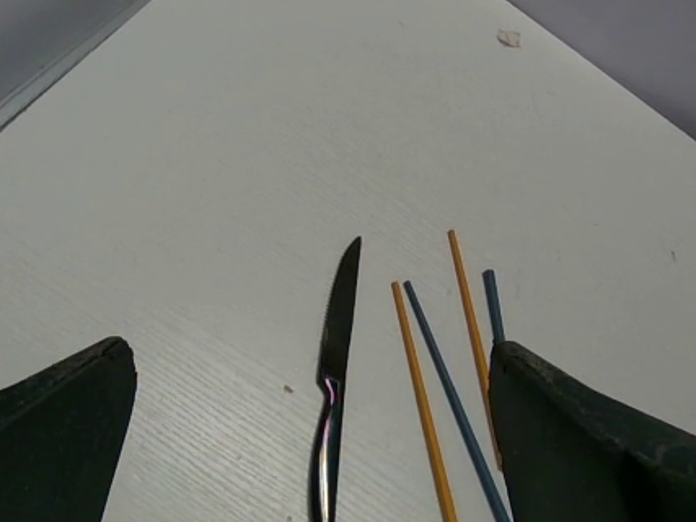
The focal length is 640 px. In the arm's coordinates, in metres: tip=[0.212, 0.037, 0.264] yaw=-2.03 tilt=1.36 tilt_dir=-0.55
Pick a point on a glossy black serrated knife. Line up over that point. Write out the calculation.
Glossy black serrated knife: pixel (341, 299)
Where the gripper would land: (155, 496)
Gap right in the picture ≈ 0.111 m
Gap up in the picture ≈ 0.139 m
Picture right, in the arm's axes = (cos(yaw), sin(yaw)) = (cos(-2.03), sin(-2.03)) = (-0.443, -0.896)
Picture up, in the arm's axes = (-sin(yaw), cos(yaw)) = (0.896, -0.443)
Move = gap right × picture right + gap up × picture up = 0.111 × (-0.443, -0.896) + 0.139 × (0.896, -0.443) = (0.075, -0.161) m
Goal = tip + move = (0.212, 0.037) + (0.075, -0.161) = (0.287, -0.124) m
Distance to move = √(0.075² + (-0.161)²) = 0.178 m
Lined up already (within 0.02 m)? 0.178 ≥ 0.02, so no
